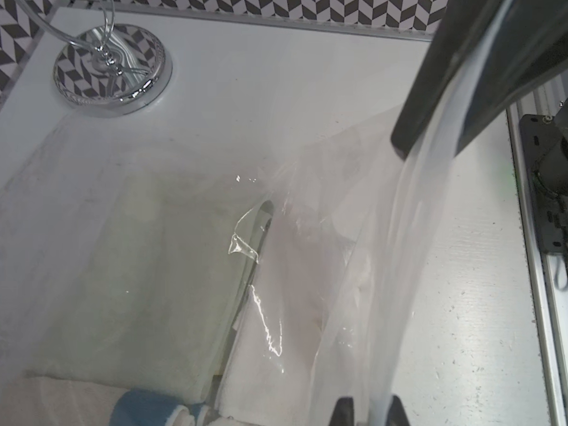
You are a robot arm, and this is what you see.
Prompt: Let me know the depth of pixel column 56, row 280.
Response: Pixel column 56, row 280 sits about 39.6 cm away.

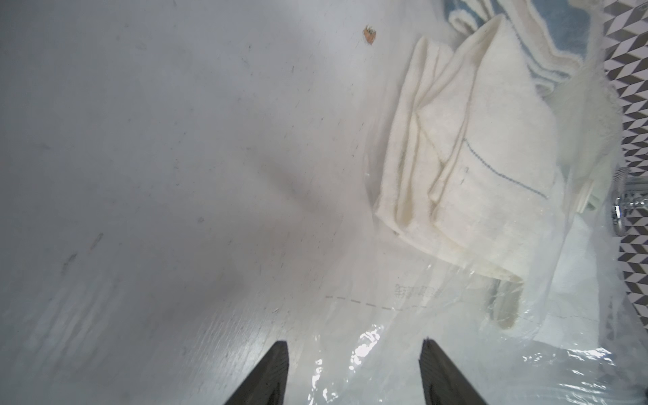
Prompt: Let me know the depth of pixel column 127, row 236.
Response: Pixel column 127, row 236 sits about 9.6 cm away.

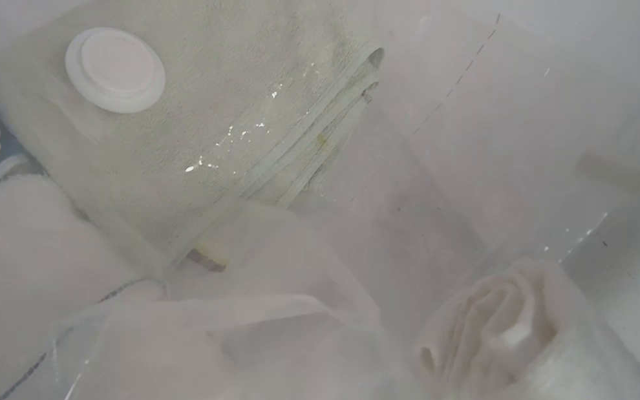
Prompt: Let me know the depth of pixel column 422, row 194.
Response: Pixel column 422, row 194 sits about 31.1 cm away.

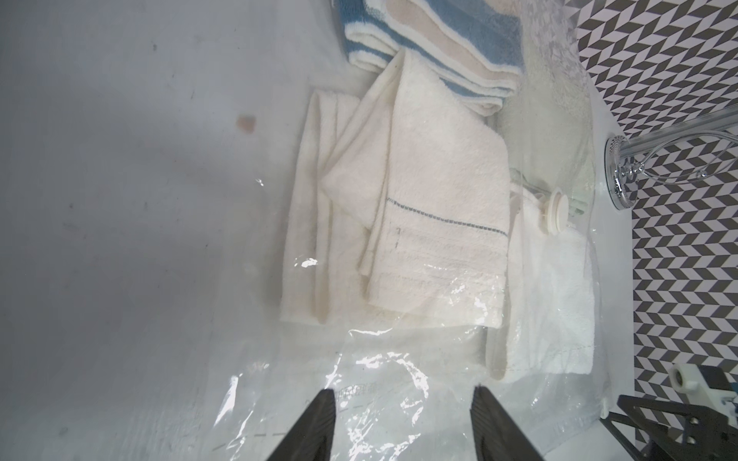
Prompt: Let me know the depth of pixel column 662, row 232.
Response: Pixel column 662, row 232 sits about 59.3 cm away.

